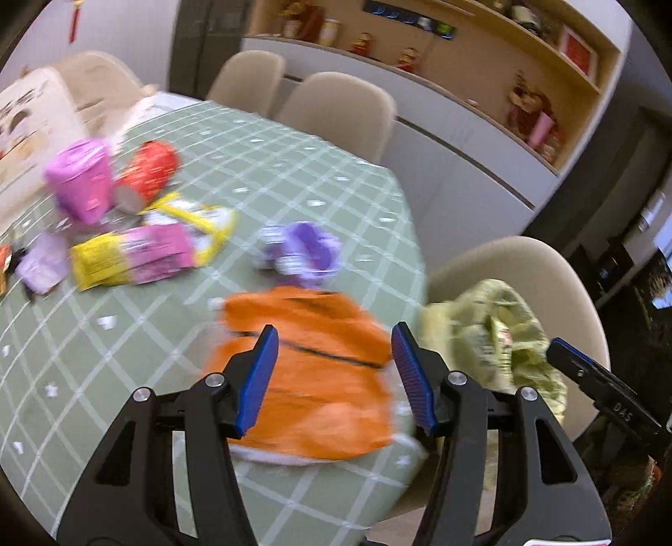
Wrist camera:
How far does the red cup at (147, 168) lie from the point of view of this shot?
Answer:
Roughly 23.2 cm from the viewpoint.
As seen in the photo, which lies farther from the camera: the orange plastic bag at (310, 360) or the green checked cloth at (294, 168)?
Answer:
The green checked cloth.
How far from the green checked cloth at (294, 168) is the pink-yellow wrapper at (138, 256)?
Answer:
Roughly 28.8 cm.
